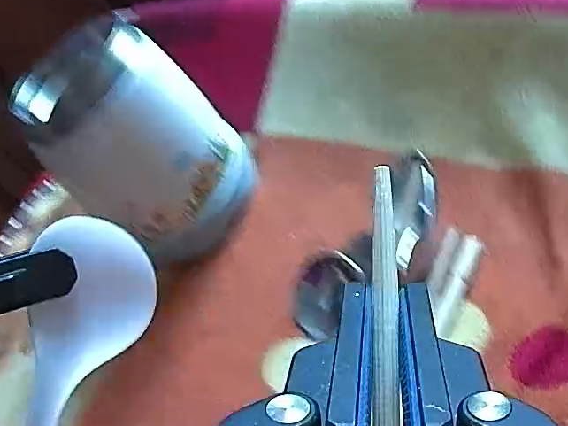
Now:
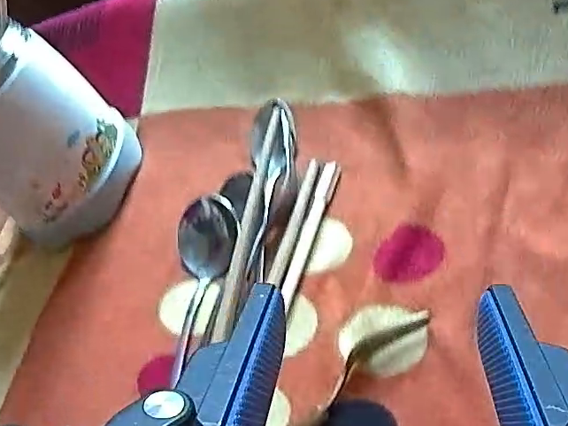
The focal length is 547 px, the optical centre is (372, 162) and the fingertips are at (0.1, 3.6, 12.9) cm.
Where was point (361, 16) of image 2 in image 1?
[520, 71]
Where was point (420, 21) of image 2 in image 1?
out of view
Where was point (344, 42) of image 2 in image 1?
[499, 97]
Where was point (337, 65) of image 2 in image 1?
[488, 124]
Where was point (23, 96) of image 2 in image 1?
[131, 114]
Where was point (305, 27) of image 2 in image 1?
[454, 72]
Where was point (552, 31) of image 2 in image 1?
out of view
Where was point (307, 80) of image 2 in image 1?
[451, 132]
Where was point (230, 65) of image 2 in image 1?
[364, 98]
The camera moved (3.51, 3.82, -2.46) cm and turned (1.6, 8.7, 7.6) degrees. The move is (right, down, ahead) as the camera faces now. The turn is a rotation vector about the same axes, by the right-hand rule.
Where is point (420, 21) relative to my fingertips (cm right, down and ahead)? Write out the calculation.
In image 1: out of view, so can't triangulate
Depth by eye ≈ 29.1 cm
Right of the camera ≈ 2.6 cm
Down from the camera ≈ -7.7 cm
From the fingertips = (right, down, depth) - fingertips = (2.6, -7.7, 29.1) - (0.1, 3.6, 12.9) = (2.5, -11.3, 16.2) cm
Between the fingers? no
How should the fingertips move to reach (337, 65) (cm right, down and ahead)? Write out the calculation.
In image 1: (488, 124)
Lens distortion: small
With the camera's turn undone = (488, 124) rotated by (-1.6, -8.7, -7.6) degrees = (399, 131)
Parallax in y = 131 - 65 = 66 px
Pixels from centre = 131 - 162 = -31 px
Depth = (focal length * move down - pixels from centre * move ahead) / parallax = (547 * 3.82 - (-31) * (-2.46)) / 66 = (2089.54 - 76.26) / 66 = 2013.28 / 66 = 30.5 cm
Right of the camera = (x - centre x) * depth / focal length = (337 - 372) * 30.5 / 547 = -2.0 cm
Down from the camera = (y - centre y) * depth / focal length = (65 - 162) * 30.5 / 547 = -5.4 cm
From the fingertips = (right, down, depth) - fingertips = (-2.0, -5.4, 30.5) - (0.1, 3.6, 12.9) = (-2.1, -9.0, 17.6) cm
Between the fingers? no
